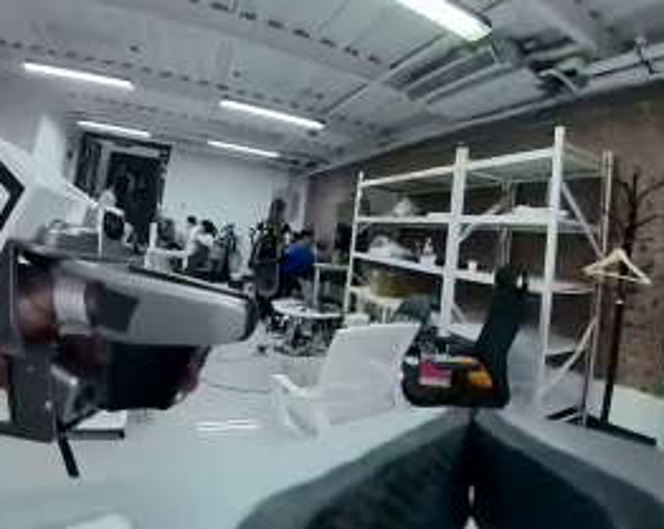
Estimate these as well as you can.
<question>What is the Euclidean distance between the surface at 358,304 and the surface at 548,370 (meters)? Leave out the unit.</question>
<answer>2.74</answer>
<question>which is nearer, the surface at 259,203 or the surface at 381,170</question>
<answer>surface at 381,170</answer>
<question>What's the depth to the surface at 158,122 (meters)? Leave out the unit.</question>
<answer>5.99</answer>
